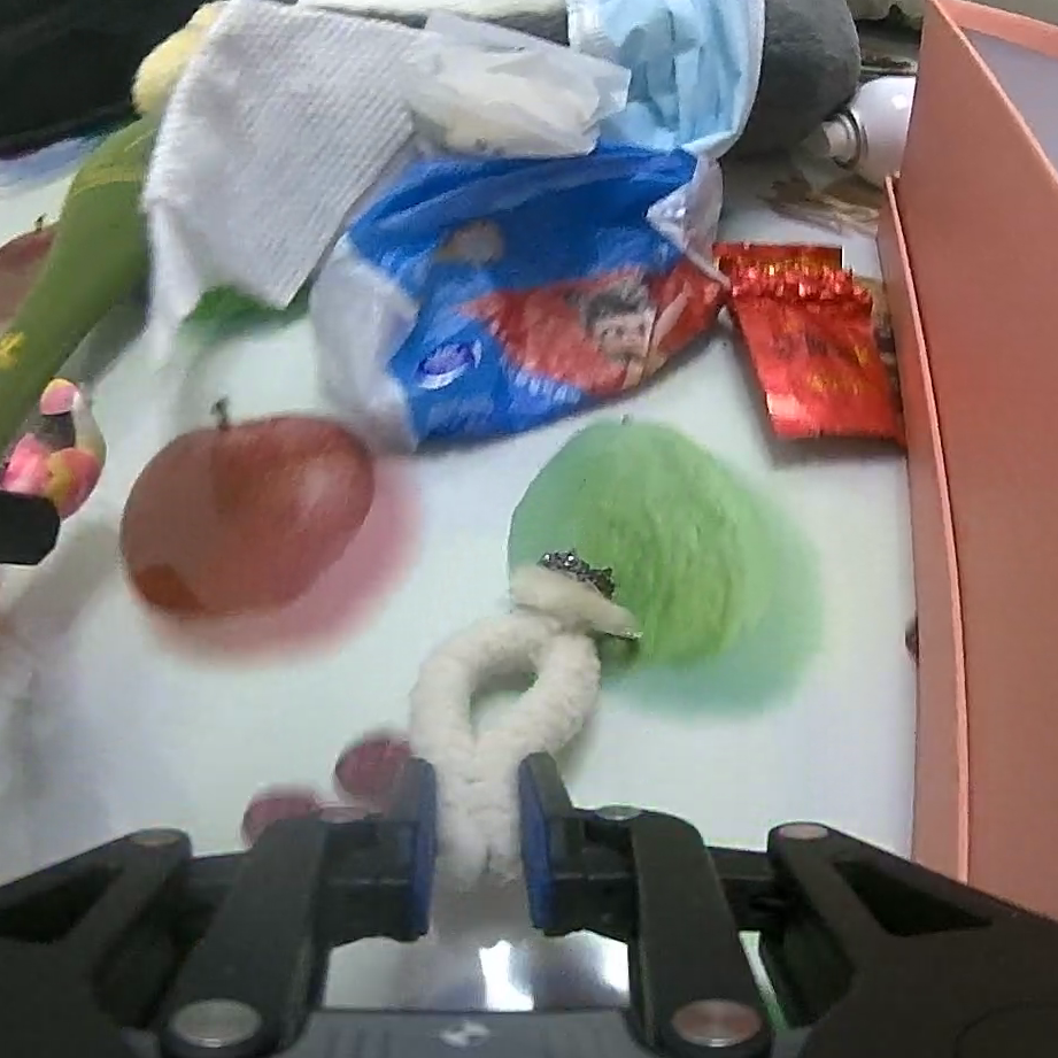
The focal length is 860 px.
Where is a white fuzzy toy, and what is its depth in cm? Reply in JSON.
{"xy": [554, 623], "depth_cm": 19.2}
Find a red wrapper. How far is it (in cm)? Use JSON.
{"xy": [802, 311], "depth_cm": 27.1}
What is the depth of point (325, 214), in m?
0.295
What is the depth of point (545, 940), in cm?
17.4
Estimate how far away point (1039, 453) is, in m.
0.143
